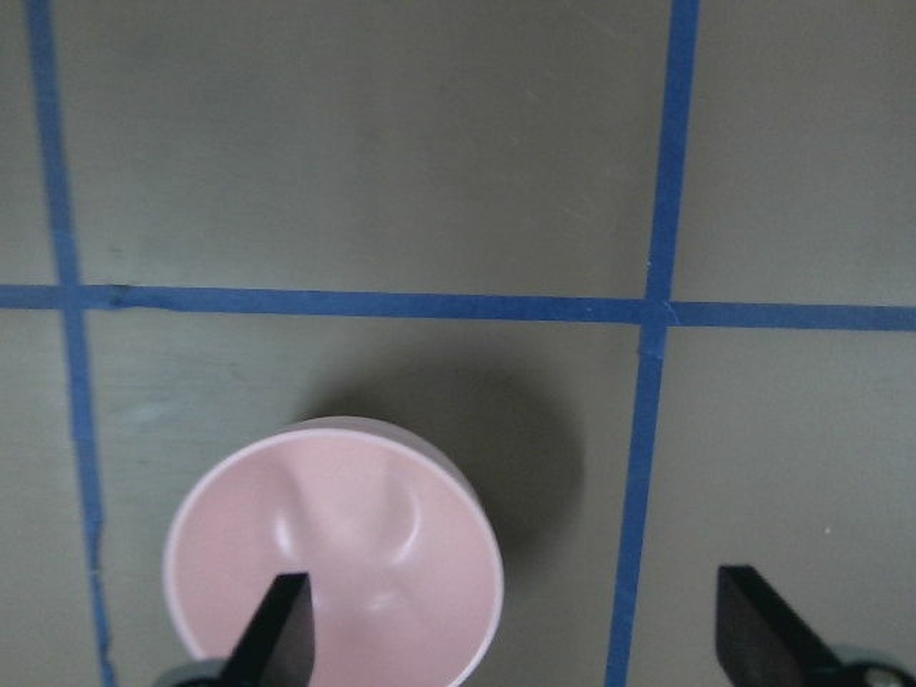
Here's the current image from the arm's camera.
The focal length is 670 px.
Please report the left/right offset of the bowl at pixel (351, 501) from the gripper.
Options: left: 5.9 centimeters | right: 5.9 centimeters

left: 5.9 centimeters

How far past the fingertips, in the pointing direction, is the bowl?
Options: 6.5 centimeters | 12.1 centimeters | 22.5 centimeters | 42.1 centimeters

12.1 centimeters

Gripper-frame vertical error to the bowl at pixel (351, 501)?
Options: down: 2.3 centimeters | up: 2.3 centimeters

down: 2.3 centimeters

